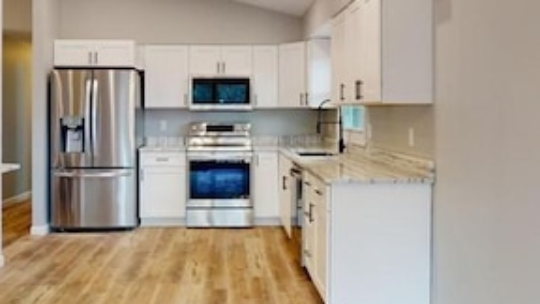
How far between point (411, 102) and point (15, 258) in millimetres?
3647

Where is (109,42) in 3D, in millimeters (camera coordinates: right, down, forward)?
(-1732, -1183, 5953)

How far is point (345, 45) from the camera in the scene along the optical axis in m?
4.48

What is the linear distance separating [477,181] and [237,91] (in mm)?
3904

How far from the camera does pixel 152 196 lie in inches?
249

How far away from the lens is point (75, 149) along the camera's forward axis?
5.90 metres

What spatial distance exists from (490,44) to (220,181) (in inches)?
154

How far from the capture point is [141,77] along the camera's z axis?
644 centimetres

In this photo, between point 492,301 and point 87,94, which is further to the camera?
point 87,94

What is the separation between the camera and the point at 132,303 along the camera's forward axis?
12.8 ft

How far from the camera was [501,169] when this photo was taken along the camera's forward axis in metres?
2.74

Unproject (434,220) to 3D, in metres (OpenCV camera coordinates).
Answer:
(0.97, 0.40, 3.52)

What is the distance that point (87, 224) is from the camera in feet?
19.6

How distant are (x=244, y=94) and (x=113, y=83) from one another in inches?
59.1

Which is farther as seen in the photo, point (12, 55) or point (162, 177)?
point (12, 55)

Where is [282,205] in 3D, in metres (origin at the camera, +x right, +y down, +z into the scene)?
(0.11, 0.55, 6.13)

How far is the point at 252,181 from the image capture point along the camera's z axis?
635cm

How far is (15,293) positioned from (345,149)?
3336mm

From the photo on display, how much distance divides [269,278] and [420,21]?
224 centimetres

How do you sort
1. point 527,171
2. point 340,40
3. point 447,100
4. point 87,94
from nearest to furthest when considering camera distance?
point 527,171 < point 447,100 < point 340,40 < point 87,94

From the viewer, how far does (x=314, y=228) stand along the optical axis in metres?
3.98

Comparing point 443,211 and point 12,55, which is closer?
point 443,211

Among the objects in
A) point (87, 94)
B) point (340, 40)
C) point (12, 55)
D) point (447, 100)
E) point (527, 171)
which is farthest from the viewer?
point (12, 55)
